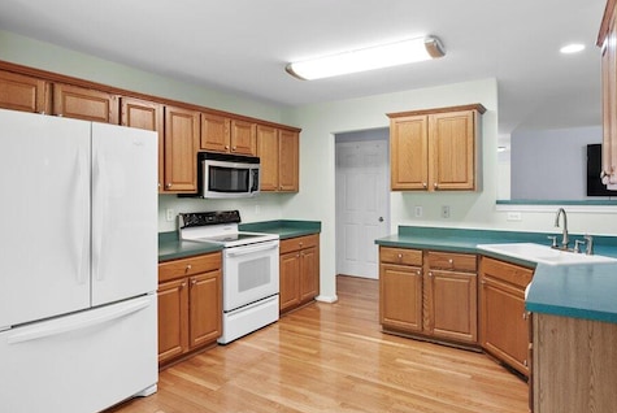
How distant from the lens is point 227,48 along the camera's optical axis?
2.92 meters

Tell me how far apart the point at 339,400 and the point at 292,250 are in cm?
204

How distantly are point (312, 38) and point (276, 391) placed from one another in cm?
248

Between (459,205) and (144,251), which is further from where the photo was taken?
(459,205)

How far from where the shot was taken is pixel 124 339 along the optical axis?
8.17 ft

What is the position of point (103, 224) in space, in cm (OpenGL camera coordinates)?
(-122, -10, -232)

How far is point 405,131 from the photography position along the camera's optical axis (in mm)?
3801

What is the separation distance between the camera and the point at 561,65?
3265 millimetres

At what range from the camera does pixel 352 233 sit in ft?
20.0

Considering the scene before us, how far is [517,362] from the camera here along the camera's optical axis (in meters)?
2.73

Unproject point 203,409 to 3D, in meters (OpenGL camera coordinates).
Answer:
(-0.65, -1.27, -2.46)

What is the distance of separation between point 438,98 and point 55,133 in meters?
3.37

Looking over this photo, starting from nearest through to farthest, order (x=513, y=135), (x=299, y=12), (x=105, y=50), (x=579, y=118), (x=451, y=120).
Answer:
(x=299, y=12) → (x=105, y=50) → (x=451, y=120) → (x=579, y=118) → (x=513, y=135)

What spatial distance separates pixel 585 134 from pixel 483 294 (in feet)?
19.8

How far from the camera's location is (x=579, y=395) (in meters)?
1.44

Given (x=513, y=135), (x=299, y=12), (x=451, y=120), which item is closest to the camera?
(x=299, y=12)

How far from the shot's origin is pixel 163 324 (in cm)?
295

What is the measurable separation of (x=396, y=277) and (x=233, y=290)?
4.98 ft

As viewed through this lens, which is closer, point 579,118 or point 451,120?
point 451,120

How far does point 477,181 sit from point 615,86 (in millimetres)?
2275

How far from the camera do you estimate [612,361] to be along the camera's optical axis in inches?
54.5

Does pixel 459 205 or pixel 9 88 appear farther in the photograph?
pixel 459 205

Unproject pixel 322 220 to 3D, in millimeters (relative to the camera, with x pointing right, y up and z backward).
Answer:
(186, -164, -4814)
